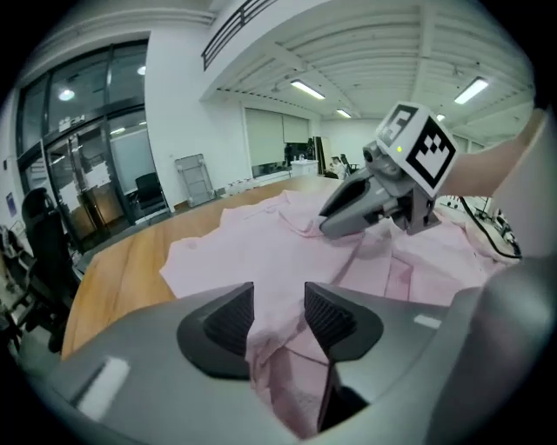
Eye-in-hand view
- How much further from the camera does point (204,178) appear to be than point (297,308)? Report lengths in metres.
- 2.64 meters
- How far is point (291,129) from me, looking through this camera? Report lengths in metres.
- 4.44 meters
- I need the actual distance from point (291,129) to point (205,109), not the on-screen one. Report lengths in metres.
- 3.22 meters
- Is point (277,145) more remote from the camera than point (194,143)?
- yes
- Tell me how far into the scene point (392,162) sits, measured from the camera. Report lengths in metres.
- 0.11 meters
